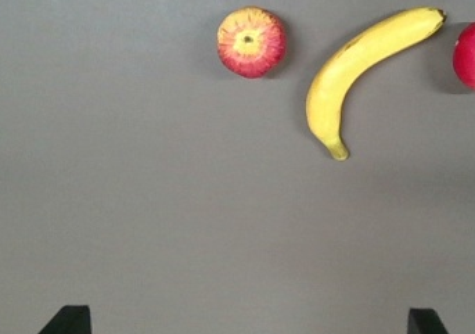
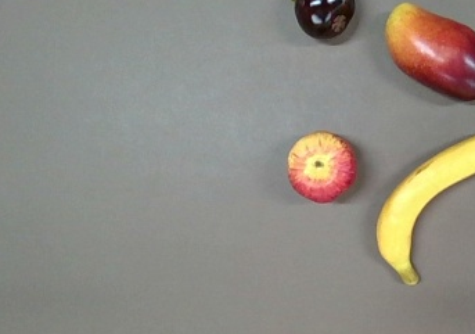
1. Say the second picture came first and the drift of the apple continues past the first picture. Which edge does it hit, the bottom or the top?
The top
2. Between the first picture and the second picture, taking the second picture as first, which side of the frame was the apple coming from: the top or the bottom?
The bottom
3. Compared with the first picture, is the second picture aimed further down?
No
